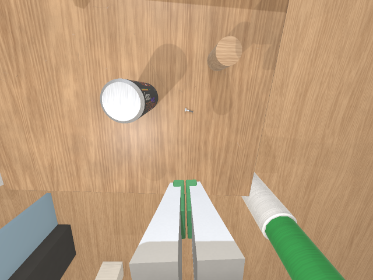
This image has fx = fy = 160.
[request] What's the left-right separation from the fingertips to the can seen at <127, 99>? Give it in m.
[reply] 0.066 m to the left
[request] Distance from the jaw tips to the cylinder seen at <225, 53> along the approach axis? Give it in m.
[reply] 0.167 m
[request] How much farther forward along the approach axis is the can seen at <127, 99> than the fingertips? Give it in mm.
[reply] 108 mm
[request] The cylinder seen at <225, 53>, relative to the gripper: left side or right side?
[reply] right
